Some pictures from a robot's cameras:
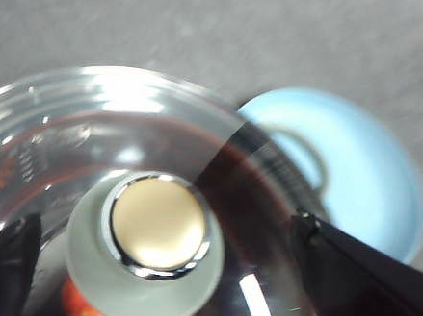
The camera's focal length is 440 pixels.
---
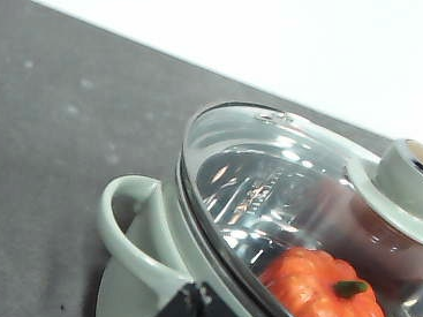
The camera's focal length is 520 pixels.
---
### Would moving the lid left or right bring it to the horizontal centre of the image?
Left.

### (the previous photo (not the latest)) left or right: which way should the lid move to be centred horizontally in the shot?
Right.

